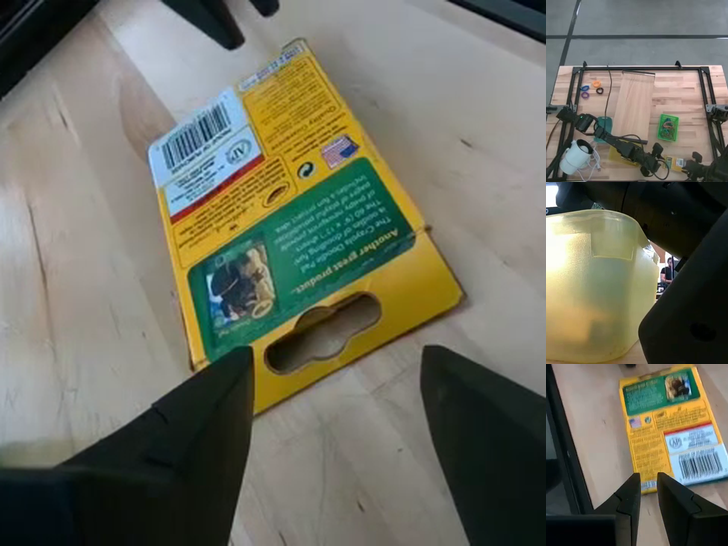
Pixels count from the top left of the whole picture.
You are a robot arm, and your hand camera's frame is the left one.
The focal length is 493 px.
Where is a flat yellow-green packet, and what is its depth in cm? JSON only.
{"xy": [299, 212], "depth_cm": 14.1}
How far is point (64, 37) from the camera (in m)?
0.30
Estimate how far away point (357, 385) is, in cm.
11.7
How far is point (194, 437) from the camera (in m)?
0.06
